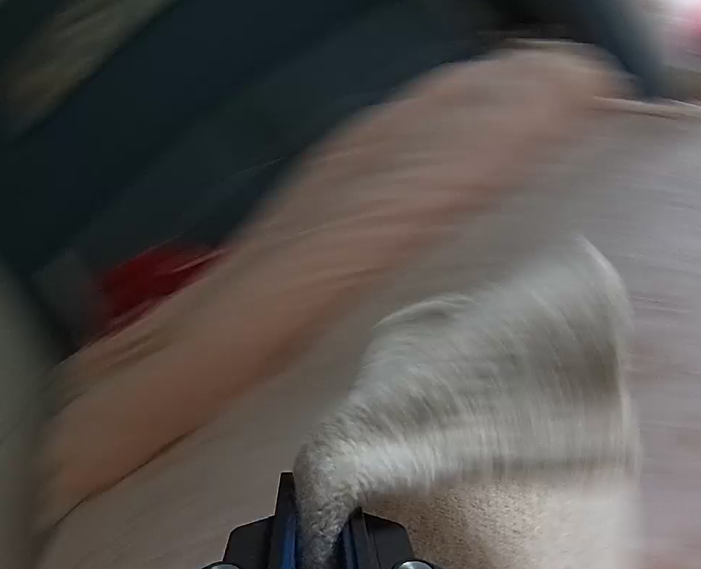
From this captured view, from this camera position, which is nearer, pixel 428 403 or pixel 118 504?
pixel 428 403

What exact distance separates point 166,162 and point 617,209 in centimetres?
146.3

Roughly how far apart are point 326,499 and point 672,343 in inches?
13.42

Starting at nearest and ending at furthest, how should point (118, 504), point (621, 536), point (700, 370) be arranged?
1. point (621, 536)
2. point (700, 370)
3. point (118, 504)

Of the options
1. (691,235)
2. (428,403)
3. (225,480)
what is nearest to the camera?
(428,403)

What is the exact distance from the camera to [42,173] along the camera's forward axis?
1.529 meters

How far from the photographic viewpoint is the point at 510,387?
0.435 ft

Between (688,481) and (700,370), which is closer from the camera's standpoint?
(688,481)

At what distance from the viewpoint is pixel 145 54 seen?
1466 millimetres

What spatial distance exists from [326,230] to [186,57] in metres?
1.134

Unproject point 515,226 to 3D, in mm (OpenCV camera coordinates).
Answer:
(254, -97, 671)

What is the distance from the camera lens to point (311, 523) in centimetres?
9.4

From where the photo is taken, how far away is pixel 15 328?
1585 mm

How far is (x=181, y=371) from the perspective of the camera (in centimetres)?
77.6

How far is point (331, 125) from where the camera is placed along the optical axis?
59.55 inches

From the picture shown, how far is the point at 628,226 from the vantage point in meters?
0.481

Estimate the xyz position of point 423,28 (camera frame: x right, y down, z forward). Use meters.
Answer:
(0.279, -0.959, 1.470)

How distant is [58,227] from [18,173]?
1.120ft

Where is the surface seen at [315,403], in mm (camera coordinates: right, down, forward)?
(-44, 152, 567)

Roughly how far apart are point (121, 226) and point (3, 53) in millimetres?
1120

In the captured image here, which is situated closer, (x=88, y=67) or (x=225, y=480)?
(x=225, y=480)

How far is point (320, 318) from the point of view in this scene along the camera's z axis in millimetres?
794

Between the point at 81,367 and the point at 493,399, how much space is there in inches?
45.94
